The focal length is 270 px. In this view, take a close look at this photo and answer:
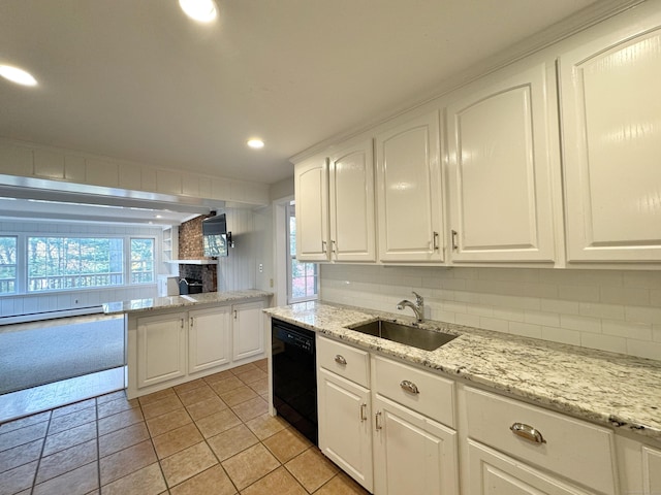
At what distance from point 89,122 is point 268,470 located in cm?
263

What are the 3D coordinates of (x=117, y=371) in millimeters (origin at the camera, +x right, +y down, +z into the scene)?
(-2652, 1548, 3361)

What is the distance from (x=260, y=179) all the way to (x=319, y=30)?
2381mm

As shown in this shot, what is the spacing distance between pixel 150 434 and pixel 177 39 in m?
2.67

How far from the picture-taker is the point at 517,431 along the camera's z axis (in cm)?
97

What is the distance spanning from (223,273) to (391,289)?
3303 millimetres

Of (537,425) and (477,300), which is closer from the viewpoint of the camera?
(537,425)

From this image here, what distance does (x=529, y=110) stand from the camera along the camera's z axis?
1230mm

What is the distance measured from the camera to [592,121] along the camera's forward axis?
107cm

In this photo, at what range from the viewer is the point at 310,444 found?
6.54ft

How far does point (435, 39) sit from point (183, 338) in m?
3.36

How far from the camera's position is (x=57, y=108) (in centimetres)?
169

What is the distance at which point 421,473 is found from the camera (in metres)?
1.26

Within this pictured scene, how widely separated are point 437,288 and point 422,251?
16.9 inches

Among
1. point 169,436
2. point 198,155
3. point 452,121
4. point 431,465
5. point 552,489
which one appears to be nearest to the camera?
point 552,489

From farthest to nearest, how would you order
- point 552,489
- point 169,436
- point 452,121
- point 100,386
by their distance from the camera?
point 100,386 → point 169,436 → point 452,121 → point 552,489

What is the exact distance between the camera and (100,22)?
107cm

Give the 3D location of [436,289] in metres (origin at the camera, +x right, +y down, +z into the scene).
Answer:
(0.75, 0.30, 1.91)

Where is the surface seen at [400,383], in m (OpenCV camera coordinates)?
(0.35, 0.68, 1.35)

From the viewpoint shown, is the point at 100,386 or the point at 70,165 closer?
the point at 70,165

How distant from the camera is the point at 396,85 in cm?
153

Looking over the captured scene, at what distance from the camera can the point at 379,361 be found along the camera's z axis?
1.46 meters

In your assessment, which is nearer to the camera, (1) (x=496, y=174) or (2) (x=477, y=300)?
(1) (x=496, y=174)
